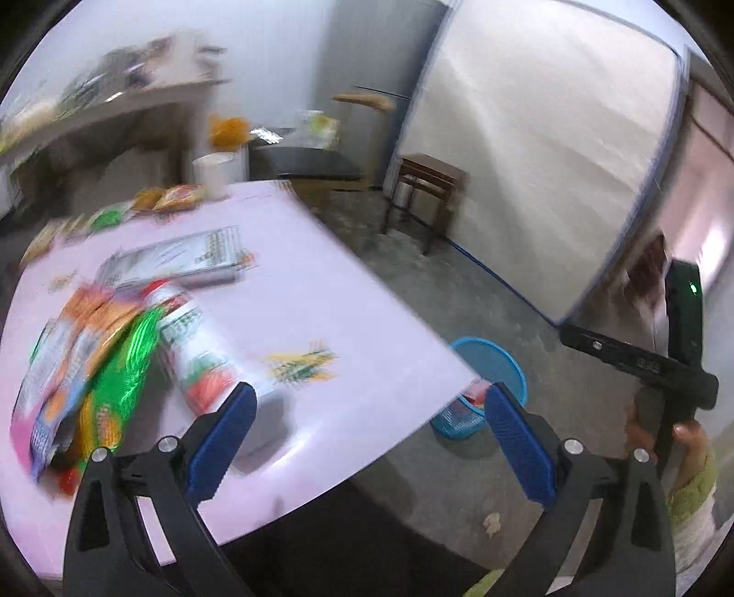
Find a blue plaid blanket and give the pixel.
Blue plaid blanket not found
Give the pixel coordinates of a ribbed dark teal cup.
Ribbed dark teal cup not visible
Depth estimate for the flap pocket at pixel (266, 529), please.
No flap pocket in view
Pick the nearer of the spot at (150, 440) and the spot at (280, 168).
The spot at (150, 440)
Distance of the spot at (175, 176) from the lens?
113.4 centimeters
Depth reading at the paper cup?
43.0 centimeters
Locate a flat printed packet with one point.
(179, 259)
